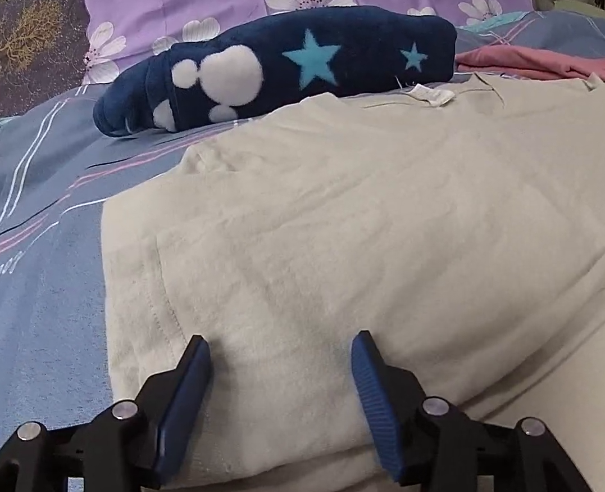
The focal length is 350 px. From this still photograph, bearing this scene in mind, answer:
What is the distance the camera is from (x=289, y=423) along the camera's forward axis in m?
0.094

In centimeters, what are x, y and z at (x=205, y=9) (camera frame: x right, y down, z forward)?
(-23.1, -59.1, 69.3)

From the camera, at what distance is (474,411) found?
3.59 inches

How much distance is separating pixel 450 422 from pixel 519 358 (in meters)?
0.052

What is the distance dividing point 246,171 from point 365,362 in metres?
0.133

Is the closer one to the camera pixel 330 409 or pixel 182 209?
pixel 330 409

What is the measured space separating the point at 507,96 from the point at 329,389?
279mm

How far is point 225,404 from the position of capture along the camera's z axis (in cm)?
9.8

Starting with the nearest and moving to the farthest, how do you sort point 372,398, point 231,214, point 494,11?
1. point 372,398
2. point 231,214
3. point 494,11

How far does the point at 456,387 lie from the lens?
9.7 cm

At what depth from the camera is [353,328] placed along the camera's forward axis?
0.116m

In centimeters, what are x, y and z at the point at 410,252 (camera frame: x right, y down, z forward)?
(4.4, 0.3, 13.7)

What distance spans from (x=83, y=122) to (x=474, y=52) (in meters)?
0.586

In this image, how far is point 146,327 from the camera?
0.392 feet

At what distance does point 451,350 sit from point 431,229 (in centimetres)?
5.7

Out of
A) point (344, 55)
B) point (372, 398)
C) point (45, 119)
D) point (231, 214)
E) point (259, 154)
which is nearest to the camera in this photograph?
point (372, 398)

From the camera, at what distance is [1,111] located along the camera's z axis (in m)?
0.625

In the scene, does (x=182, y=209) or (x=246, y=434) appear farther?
(x=182, y=209)

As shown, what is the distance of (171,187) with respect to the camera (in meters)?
0.183

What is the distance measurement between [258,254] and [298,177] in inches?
2.37

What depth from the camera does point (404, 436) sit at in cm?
6.6

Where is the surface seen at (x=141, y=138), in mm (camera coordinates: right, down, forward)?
(-165, -113, 320)

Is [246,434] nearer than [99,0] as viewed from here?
Yes
